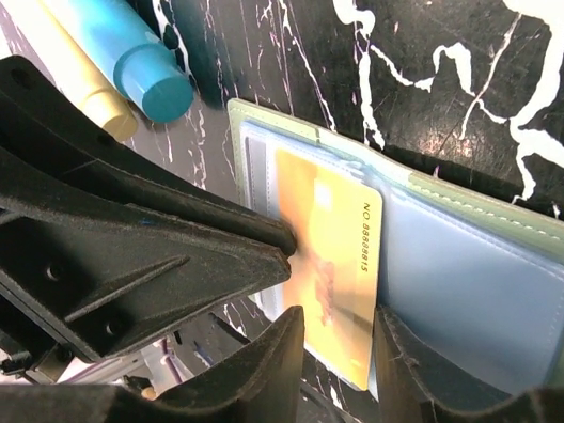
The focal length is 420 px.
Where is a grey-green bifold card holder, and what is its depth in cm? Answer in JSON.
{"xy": [526, 298], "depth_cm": 9.8}
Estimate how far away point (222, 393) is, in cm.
7.3
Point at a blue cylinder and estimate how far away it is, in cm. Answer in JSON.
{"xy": [129, 53], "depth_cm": 18.3}
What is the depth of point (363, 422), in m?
0.203
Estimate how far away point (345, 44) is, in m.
0.119
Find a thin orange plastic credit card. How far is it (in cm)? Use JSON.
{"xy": [333, 213], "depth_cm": 14.1}
